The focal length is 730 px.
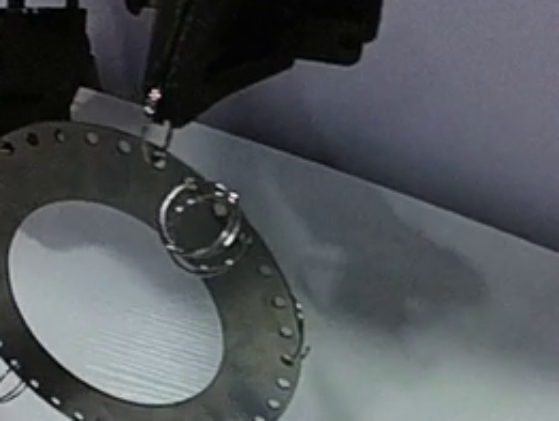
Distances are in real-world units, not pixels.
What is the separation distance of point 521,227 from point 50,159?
83.2 centimetres

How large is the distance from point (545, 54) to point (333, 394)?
0.482 meters

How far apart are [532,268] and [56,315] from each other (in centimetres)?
56.9

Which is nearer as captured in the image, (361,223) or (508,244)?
(361,223)

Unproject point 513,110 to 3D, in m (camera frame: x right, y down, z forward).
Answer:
(0.276, -0.124, 0.840)

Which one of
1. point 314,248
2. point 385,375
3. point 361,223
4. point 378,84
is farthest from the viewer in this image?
point 378,84

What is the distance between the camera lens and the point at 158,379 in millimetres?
506

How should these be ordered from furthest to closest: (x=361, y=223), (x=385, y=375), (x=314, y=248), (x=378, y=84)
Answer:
(x=378, y=84)
(x=361, y=223)
(x=314, y=248)
(x=385, y=375)

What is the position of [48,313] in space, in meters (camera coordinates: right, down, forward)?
(-0.170, 0.071, 0.513)

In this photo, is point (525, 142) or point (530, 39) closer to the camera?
point (530, 39)

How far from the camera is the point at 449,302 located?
28.07 inches

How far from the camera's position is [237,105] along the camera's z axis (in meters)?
0.832

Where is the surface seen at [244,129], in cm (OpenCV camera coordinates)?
(-4.1, -9.4, 85.1)

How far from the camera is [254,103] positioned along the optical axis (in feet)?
2.729

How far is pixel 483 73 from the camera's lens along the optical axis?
2.660 feet

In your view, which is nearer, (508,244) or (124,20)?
(124,20)

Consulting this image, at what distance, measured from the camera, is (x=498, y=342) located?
27.28 inches

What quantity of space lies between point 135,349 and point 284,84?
0.400 metres

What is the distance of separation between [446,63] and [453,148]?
115mm

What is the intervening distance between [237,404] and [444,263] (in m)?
0.579

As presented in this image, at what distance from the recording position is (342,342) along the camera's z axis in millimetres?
607

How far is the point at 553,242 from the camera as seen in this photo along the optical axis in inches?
37.96

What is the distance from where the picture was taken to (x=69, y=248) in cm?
57.1
